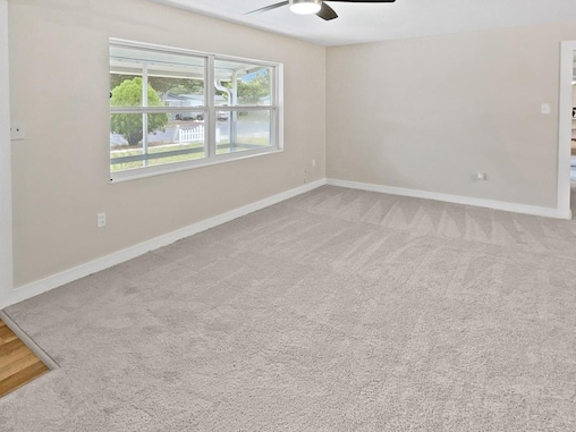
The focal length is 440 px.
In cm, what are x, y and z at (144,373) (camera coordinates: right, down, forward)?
(-73, 80, 217)

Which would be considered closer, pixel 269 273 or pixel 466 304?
pixel 466 304

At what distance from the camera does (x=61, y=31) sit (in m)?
3.16

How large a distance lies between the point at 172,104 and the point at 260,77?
1736mm

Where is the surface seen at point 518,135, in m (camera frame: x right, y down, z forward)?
(2.85, -0.99, 5.50)

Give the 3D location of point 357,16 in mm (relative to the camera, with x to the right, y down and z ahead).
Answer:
(726, -2086, 4634)

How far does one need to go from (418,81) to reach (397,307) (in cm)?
424

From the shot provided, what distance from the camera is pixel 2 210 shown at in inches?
113

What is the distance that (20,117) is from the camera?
116 inches

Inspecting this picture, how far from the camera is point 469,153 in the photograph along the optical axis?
5919mm

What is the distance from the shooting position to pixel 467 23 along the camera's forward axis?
506 cm

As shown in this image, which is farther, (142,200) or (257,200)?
(257,200)

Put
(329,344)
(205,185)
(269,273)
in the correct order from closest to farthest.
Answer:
(329,344), (269,273), (205,185)

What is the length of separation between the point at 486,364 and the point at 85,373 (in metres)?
2.04

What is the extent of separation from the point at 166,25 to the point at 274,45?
75.1 inches

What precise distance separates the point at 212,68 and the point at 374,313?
3.19 metres

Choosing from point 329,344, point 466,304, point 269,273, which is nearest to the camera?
point 329,344

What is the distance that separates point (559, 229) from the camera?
476 centimetres

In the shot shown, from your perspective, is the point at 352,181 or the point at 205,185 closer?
the point at 205,185

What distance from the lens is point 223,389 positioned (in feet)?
6.73

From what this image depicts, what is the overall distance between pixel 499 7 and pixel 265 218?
10.5 feet

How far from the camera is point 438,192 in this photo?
627 centimetres

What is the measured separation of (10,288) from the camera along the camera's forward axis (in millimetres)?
2957
